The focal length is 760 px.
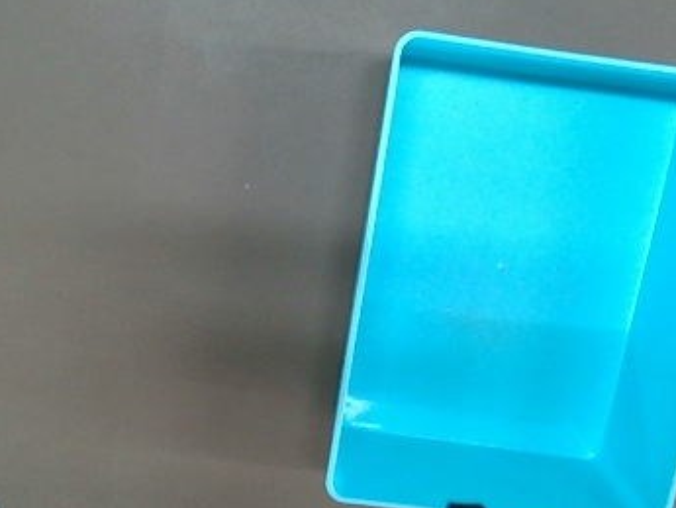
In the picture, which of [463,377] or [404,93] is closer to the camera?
[404,93]

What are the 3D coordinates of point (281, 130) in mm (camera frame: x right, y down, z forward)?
(-44, -94, 573)

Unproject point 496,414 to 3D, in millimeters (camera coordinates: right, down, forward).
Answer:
(129, 132, 634)

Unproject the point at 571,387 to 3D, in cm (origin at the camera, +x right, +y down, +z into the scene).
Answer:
(18.8, 10.8, 63.1)

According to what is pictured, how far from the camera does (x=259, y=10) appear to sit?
553mm

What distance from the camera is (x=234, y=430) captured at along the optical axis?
0.62m

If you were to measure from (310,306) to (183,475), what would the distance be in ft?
0.60

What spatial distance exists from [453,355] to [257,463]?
7.31 inches

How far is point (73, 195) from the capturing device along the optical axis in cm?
57.6

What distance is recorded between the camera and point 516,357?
24.52 inches

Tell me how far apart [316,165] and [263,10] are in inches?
4.76

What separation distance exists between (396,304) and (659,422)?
0.681 feet

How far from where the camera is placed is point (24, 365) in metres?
0.60

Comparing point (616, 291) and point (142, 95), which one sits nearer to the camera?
point (142, 95)

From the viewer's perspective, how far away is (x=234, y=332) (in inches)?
23.88

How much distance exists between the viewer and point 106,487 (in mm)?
632

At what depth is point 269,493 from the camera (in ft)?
2.10

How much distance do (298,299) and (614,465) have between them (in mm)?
285

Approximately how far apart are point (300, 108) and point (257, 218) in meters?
0.09

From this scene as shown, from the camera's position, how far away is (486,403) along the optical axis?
63.1 centimetres
